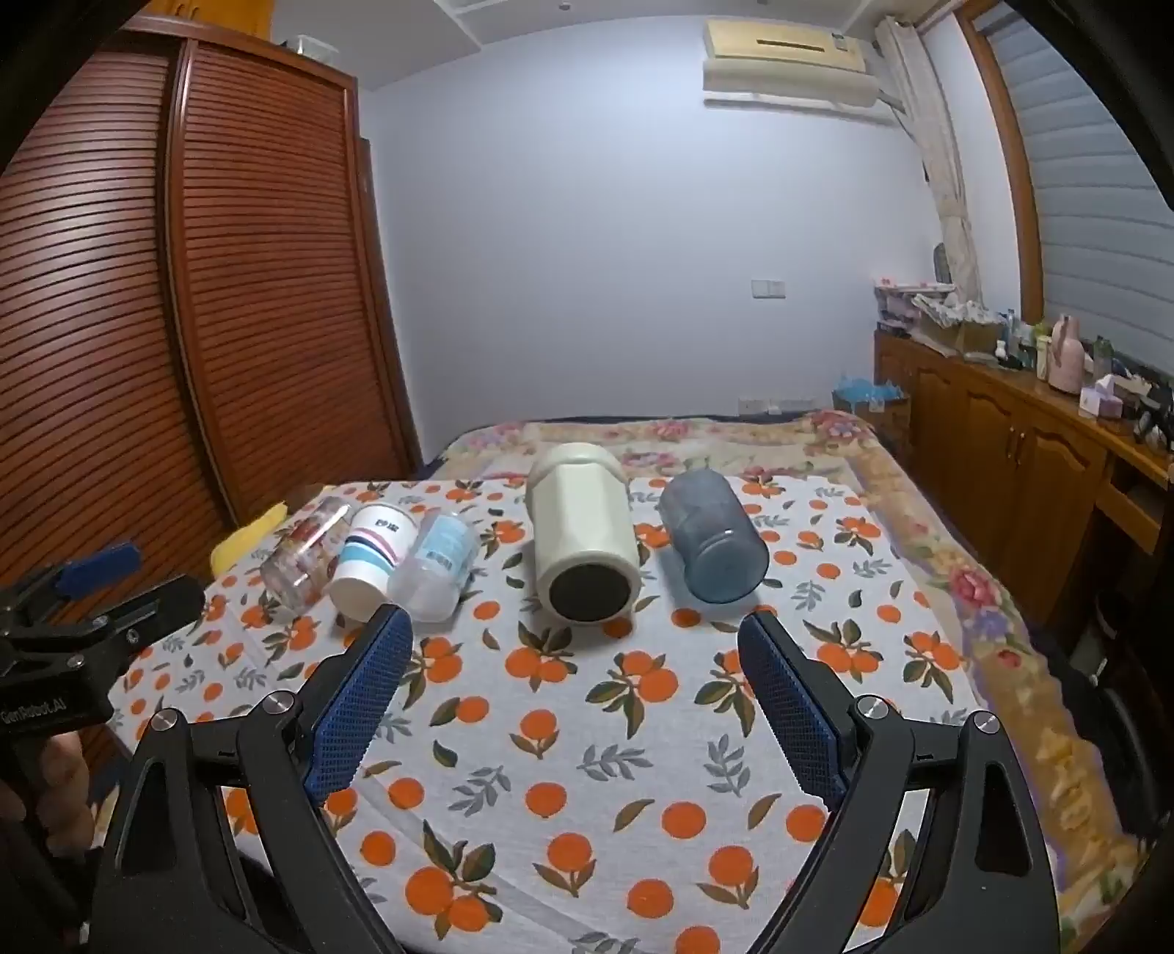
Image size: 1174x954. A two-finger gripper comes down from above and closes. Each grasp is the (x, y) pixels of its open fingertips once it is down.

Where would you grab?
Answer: [[523, 529], [642, 515]]

